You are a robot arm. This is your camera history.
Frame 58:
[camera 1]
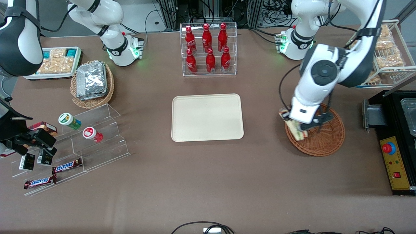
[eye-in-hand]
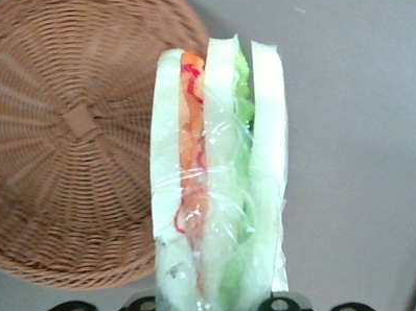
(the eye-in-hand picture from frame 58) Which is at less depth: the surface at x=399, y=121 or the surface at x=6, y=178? surface at x=399, y=121
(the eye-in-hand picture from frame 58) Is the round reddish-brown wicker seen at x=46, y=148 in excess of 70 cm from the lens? No.
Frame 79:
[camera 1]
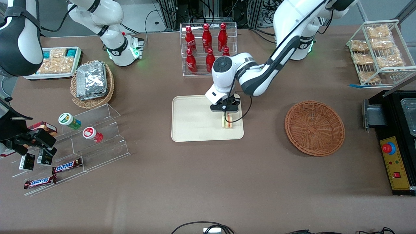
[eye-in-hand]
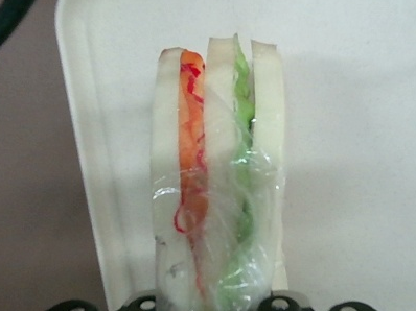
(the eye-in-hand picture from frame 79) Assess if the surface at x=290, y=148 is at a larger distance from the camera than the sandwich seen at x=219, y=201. Yes.
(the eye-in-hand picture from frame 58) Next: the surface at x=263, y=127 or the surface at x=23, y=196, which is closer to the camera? surface at x=263, y=127
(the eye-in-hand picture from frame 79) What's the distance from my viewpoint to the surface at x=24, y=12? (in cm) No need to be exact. 24
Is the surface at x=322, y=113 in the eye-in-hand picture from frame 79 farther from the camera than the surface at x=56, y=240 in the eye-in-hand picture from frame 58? No.
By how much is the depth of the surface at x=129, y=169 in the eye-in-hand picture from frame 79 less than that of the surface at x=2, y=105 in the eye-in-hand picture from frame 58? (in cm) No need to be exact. 18
